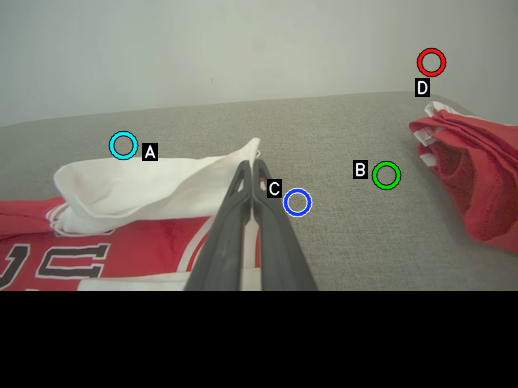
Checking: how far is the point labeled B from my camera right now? around 19.2 cm
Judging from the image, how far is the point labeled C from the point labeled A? around 25.3 cm
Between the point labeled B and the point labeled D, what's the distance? around 45.8 cm
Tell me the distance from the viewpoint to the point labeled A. around 27.7 cm
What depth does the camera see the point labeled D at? around 45.4 cm
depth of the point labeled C around 17.7 cm
